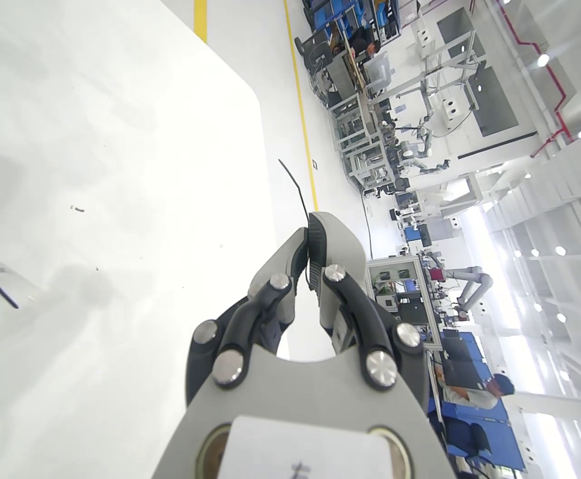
Prompt: Guess how far the white table seen at (136, 136) is from the lens.
[1] 0.18 m
[2] 0.33 m
[3] 1.08 m
[4] 0.60 m
Response: [2]

Prompt: distance camera the spot at pixel (454, 443)
[1] 1.51 m
[2] 2.83 m
[3] 5.33 m
Response: [2]

Prompt: Camera-to-tiny dark scrap seen at (78, 209) range?
[1] 0.08 m
[2] 0.14 m
[3] 0.04 m
[4] 0.25 m
Response: [4]

